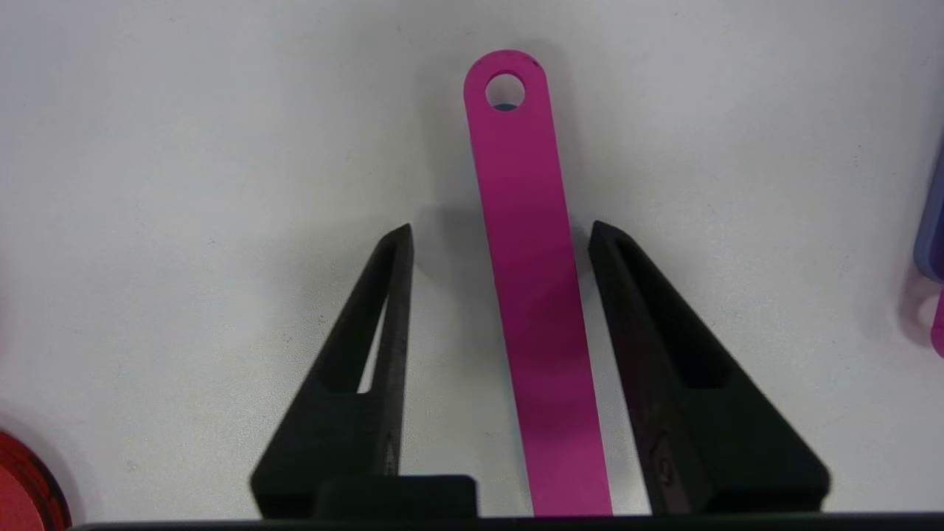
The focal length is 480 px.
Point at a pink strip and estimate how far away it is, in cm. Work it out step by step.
Pixel: (512, 135)
Edges: (497, 291), (577, 279)
Size in the image = sqrt((577 - 497)^2 + (291 - 279)^2) = 81 px
Actual size: about 1.8 cm
Depth = focal length * actual size / size in the image = 480 * 1.8 / 81 = 10.7 cm
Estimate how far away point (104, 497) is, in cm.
13.9
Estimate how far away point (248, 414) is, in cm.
13.3
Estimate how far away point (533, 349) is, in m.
0.11
